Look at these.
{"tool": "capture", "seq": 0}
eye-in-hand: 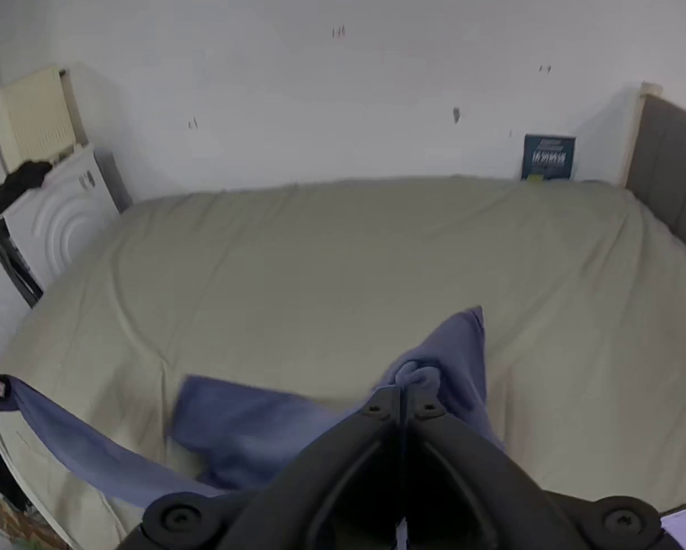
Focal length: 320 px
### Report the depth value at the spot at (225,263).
0.779 meters

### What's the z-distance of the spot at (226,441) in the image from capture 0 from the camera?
0.407 meters

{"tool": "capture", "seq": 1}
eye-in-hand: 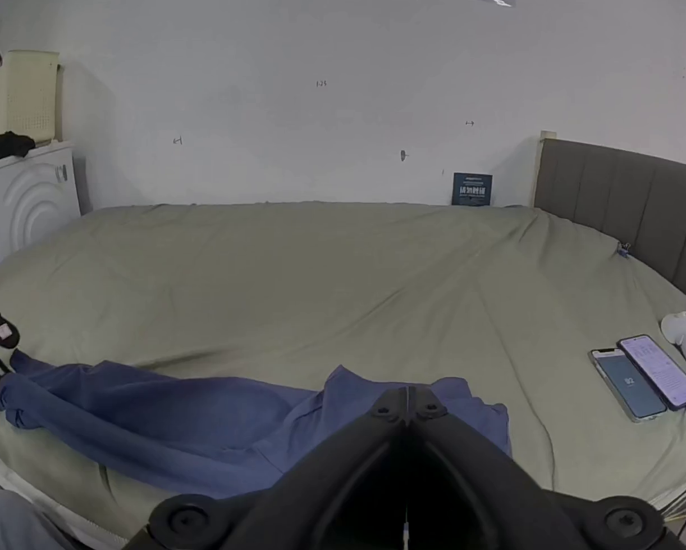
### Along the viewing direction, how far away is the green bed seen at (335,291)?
0.573 meters

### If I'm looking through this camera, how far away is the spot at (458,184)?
1.246 meters

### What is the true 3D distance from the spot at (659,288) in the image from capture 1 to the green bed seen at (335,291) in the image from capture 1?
0.698 meters

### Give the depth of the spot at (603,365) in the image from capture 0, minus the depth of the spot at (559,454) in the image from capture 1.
0.112 meters

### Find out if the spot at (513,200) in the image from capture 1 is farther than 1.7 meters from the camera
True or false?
false

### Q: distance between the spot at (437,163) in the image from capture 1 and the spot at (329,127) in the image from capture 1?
0.470 meters

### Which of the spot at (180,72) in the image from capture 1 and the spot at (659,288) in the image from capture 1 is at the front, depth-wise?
the spot at (659,288) in the image from capture 1

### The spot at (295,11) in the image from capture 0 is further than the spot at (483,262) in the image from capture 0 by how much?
0.164 meters

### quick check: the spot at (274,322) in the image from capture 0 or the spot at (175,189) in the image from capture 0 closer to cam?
the spot at (274,322) in the image from capture 0

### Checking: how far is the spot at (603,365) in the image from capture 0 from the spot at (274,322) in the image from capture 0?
0.570 meters

